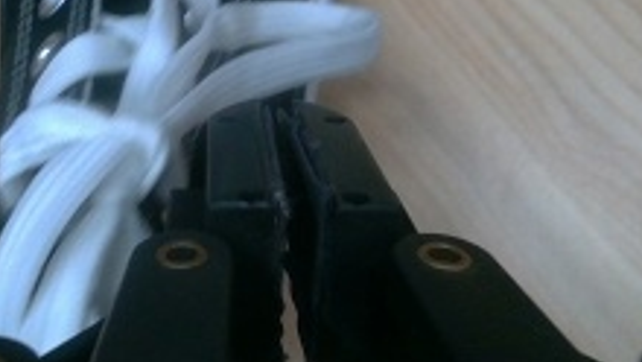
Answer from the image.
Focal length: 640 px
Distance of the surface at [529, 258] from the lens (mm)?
approximately 200 millimeters

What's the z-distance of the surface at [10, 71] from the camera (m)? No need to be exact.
approximately 0.13 meters

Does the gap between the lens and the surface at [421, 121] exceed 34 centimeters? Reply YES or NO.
NO

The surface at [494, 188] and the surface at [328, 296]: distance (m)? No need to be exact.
approximately 0.13 meters

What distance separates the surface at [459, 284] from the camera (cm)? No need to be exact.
approximately 7 centimeters

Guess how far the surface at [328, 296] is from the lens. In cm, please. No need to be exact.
approximately 8 centimeters

